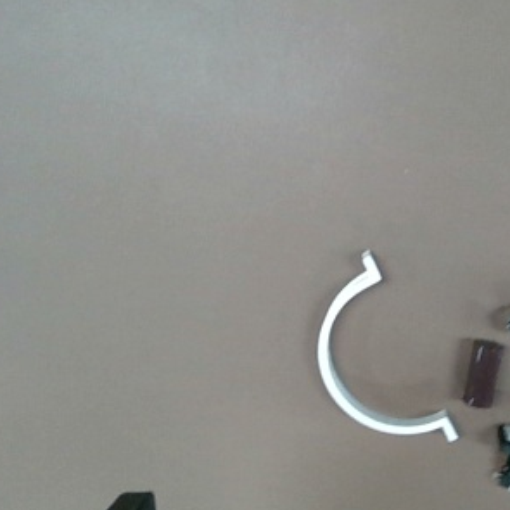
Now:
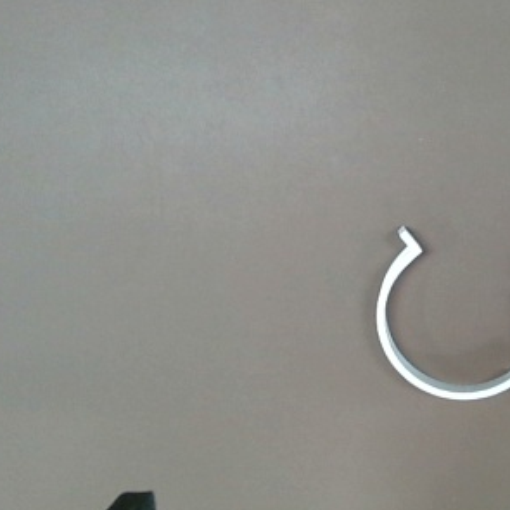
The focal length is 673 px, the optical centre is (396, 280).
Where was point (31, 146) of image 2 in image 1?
[9, 74]
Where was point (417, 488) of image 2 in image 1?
[318, 506]
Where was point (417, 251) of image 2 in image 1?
[376, 278]
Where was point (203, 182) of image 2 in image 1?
[179, 157]
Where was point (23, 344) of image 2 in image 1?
out of view
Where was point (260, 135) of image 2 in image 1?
[249, 126]
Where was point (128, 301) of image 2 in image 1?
[72, 256]
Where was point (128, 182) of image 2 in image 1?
[102, 137]
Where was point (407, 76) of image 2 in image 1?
[407, 107]
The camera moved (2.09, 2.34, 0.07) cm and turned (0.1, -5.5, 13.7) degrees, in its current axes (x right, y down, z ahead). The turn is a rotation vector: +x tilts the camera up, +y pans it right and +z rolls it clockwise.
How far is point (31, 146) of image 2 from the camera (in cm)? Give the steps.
In image 1: (9, 74)
Lens distortion: small
Without the rotation = (9, 74) rotated by (-0.1, 5.5, -13.7) degrees = (55, 171)
Parallax in y = 171 - 146 = 25 px
Pixels from centre = 171 - 280 = -109 px
Depth = (focal length * move down - pixels from centre * move ahead) / parallax = (673 * 2.34 - (-109) * 0.07) / 25 = (1574.82 - (-7.63)) / 25 = 1582.45 / 25 = 63.3 cm
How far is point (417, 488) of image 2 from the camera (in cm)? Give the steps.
In image 1: (318, 506)
Lens distortion: small
Without the rotation = (318, 506) rotated by (-0.1, 5.5, -13.7) degrees = (438, 511)
Parallax in y = 511 - 488 = 23 px
Pixels from centre = 511 - 280 = 231 px
Depth = (focal length * move down - pixels from centre * move ahead) / parallax = (673 * 2.34 - 231 * 0.07) / 23 = (1574.82 - 16.17) / 23 = 1558.65 / 23 = 67.8 cm
